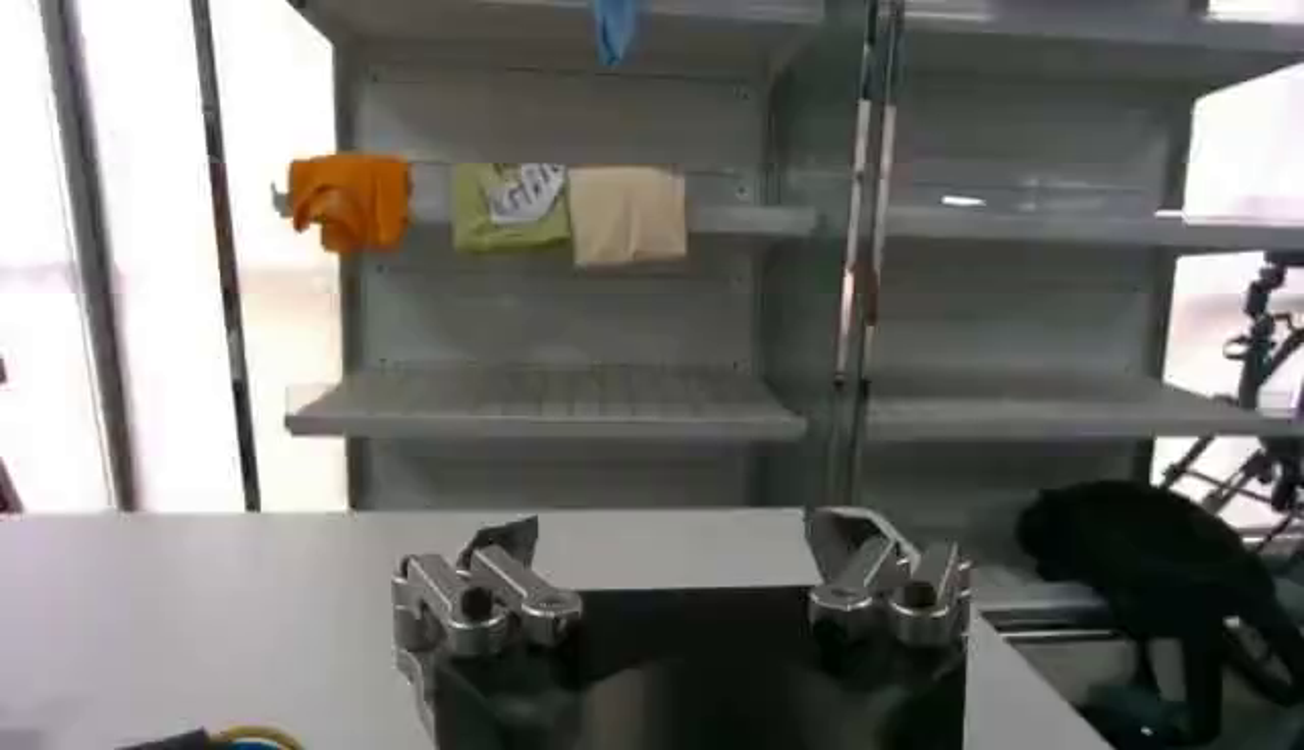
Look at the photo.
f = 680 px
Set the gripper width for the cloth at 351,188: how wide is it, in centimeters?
18.5 centimeters.
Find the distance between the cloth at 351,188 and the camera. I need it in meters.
1.061 meters.
